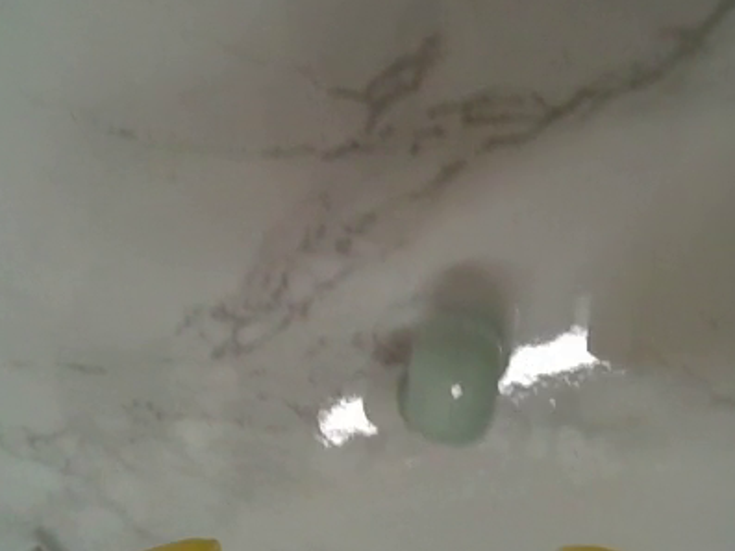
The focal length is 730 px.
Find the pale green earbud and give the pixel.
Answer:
(450, 378)

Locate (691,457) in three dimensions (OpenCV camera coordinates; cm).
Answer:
(5.2, 2.9, 11.4)

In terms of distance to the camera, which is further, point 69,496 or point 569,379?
point 69,496

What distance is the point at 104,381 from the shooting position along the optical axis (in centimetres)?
15.2

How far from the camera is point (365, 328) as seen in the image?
4.88 inches

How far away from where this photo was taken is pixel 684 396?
0.360 feet

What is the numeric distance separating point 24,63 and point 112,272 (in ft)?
0.129

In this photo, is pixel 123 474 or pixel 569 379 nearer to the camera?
pixel 569 379

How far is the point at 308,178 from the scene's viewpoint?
115 mm

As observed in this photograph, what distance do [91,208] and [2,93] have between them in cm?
2.4

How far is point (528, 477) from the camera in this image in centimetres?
12.6

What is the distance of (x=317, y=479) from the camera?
0.144m

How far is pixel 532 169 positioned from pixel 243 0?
0.159 feet

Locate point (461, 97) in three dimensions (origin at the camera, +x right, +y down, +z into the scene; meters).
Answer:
(0.013, -0.025, 0.102)

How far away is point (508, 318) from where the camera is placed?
114mm

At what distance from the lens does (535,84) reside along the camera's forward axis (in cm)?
9.7

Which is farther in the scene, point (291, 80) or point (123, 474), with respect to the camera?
point (123, 474)

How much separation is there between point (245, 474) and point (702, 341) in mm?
93
